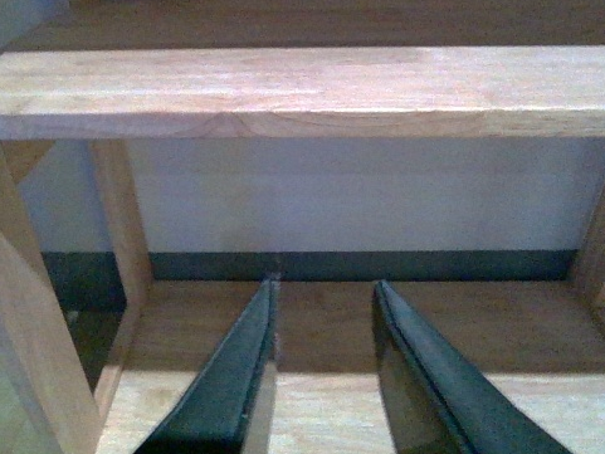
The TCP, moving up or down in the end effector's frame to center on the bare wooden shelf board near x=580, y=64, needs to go 2.4 centimetres down.
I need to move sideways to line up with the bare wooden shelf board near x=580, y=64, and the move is 18.7 centimetres to the right.
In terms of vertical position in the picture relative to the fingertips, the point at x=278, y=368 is further down.
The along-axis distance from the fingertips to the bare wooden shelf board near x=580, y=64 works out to 24.6 centimetres.
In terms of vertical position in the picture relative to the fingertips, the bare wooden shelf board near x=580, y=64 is further up.
